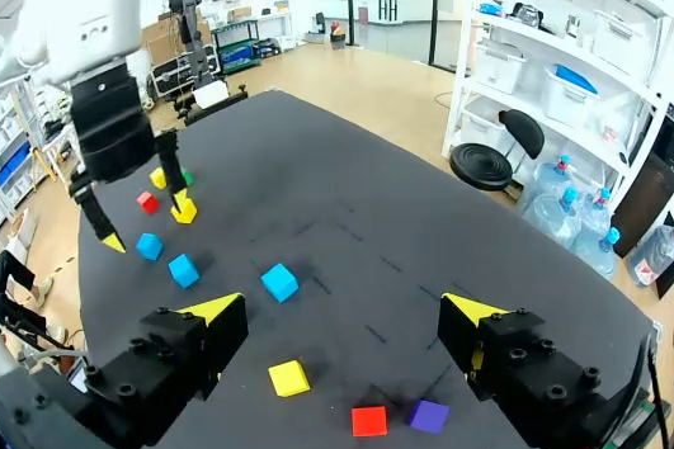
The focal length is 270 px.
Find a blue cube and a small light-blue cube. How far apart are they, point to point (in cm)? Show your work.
Blue cube: pixel (184, 273), depth ~ 29.8 cm
Small light-blue cube: pixel (281, 282), depth ~ 29.3 cm
Offset in the image plane ~ 14.0 cm
Depth offset = 29.8 - 29.3 = 0.5 cm
Straight-line distance = sqrt(offset in the image plane**2 + depth offset**2) = sqrt(14.0**2 + 0.5**2) = 14.0 cm
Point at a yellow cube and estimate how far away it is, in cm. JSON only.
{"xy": [288, 378], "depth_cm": 21.4}
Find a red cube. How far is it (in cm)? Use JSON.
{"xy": [367, 419], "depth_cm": 18.6}
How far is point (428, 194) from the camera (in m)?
0.43
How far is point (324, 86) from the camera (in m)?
2.57
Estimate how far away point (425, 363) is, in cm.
24.8
